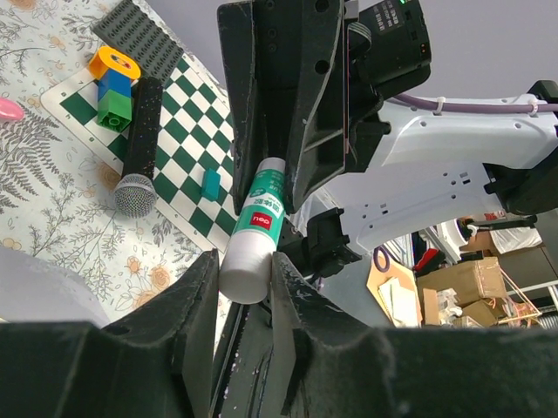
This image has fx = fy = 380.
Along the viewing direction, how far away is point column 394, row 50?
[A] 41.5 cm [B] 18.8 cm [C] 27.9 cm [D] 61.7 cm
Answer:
[C]
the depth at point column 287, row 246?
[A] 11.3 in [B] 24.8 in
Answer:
[B]
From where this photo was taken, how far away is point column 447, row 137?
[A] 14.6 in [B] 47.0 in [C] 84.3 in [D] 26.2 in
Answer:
[A]
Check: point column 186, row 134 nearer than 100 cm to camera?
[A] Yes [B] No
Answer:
[A]
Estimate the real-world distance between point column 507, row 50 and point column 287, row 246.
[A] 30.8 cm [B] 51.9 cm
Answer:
[B]
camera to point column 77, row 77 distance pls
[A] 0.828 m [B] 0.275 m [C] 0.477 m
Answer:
[C]
